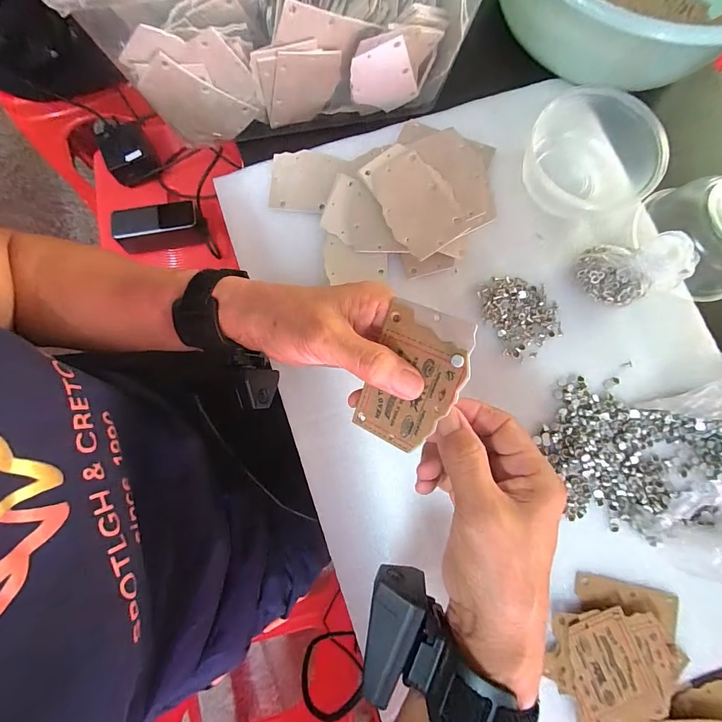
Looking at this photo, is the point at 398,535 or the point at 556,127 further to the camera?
the point at 556,127

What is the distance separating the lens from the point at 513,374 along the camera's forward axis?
1.039ft

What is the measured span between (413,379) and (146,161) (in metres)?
0.67

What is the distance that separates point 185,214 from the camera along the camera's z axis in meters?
0.62

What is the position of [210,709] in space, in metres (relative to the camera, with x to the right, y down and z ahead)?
(-0.373, 0.861, 0.915)

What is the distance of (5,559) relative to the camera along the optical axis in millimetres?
158

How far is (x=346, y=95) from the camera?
1.139 ft

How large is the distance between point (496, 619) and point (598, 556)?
16.4 centimetres

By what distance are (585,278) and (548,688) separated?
12.62 inches

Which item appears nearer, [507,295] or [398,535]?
[398,535]

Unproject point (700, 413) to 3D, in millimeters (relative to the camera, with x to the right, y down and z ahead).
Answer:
(244, 38, 265)

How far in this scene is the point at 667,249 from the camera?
0.29 meters

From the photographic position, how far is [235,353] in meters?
0.27

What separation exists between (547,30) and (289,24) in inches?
9.36

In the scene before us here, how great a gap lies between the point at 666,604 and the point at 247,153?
536 millimetres

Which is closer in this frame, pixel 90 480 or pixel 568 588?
pixel 90 480

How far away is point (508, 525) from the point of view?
18.7 cm

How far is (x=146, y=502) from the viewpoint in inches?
9.64

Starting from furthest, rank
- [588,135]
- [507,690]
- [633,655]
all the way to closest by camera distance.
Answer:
[588,135] → [633,655] → [507,690]

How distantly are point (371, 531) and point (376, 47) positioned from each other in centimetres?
37.8

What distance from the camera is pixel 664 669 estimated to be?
0.27m

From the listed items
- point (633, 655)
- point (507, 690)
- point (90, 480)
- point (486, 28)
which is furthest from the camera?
point (486, 28)

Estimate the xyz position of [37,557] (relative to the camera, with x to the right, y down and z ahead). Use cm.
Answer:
(-14.7, 9.0, 16.8)
